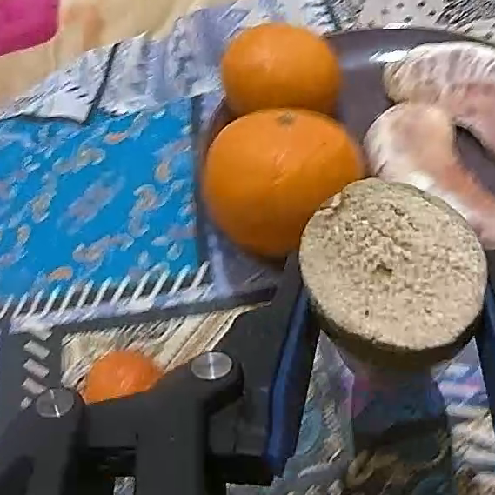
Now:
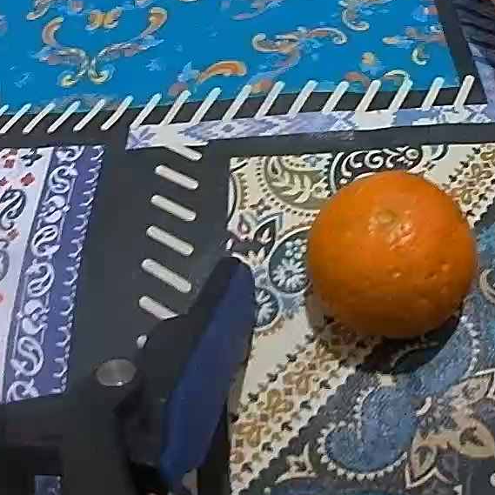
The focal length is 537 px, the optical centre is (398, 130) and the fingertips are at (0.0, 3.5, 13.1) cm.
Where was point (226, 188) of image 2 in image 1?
[62, 355]
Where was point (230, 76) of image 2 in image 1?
[63, 279]
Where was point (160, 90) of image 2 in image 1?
[26, 291]
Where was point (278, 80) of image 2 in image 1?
[90, 279]
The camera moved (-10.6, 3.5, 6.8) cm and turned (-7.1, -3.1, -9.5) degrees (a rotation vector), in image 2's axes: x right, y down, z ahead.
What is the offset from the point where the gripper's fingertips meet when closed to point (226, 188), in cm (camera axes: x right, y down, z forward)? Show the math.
Same point in image 1: (62, 355)
Lens distortion: too large to triangulate
Depth by eye: about 14.0 cm
Right of the camera: about -4.7 cm
Down from the camera: about 1.6 cm
Offset = (right, down, depth) - fingertips = (-4.7, 1.6, 14.0) - (0.0, 3.5, 13.1) = (-4.7, -1.9, 0.9) cm
Between the fingers? maybe
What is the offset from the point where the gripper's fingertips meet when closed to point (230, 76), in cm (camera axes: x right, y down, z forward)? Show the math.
Same point in image 1: (63, 279)
Lens distortion: too large to triangulate
Depth by eye: about 16.4 cm
Right of the camera: about -5.3 cm
Down from the camera: about -1.7 cm
Offset = (right, down, depth) - fingertips = (-5.3, -1.7, 16.4) - (0.0, 3.5, 13.1) = (-5.3, -5.2, 3.3) cm
Between the fingers? no
